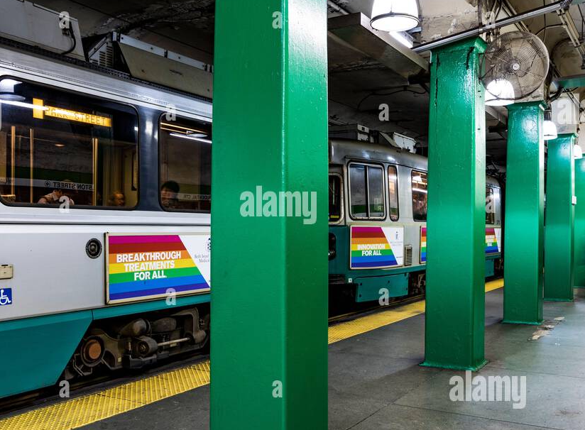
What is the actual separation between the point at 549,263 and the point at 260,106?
34.3 ft

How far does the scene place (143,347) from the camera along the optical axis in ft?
17.1

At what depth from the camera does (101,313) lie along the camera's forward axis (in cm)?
472

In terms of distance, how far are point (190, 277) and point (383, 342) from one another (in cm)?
277

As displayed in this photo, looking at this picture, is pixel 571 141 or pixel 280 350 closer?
pixel 280 350

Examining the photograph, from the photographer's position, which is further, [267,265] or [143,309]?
[143,309]

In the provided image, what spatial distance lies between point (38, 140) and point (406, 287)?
8.07m

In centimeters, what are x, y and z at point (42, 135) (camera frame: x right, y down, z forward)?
(-203, -64, 445)

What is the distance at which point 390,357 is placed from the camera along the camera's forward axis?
6.17 metres

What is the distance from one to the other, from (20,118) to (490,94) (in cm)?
486

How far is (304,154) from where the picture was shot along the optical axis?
3053 mm

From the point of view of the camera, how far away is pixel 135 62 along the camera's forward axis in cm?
546

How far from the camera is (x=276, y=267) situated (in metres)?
2.87

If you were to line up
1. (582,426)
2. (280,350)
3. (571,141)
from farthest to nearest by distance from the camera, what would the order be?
(571,141), (582,426), (280,350)

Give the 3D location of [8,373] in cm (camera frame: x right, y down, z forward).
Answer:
(-213, 119, 404)

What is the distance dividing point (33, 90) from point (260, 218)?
8.53 feet

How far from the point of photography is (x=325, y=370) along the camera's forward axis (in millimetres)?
3181

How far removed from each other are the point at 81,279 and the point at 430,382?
329cm

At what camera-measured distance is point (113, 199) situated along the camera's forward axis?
16.2ft

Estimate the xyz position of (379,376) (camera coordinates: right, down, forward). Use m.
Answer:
(0.85, 1.58, 5.36)

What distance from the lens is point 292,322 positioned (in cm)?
289

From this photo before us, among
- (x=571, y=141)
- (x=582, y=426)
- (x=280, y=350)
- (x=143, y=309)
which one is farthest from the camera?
(x=571, y=141)

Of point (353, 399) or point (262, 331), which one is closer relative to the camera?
point (262, 331)
